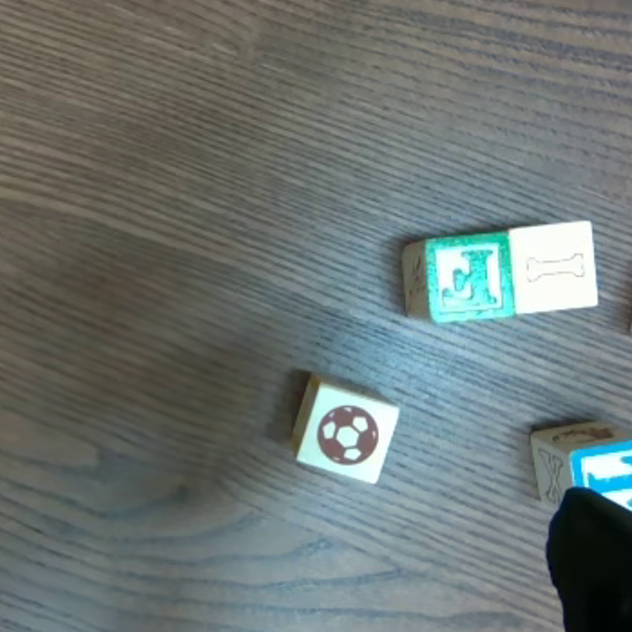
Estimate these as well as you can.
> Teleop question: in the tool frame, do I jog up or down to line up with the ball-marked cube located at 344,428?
Down
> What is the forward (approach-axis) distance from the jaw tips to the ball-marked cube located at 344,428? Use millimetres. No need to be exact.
About 101 millimeters
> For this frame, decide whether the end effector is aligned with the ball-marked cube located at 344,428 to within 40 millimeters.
No
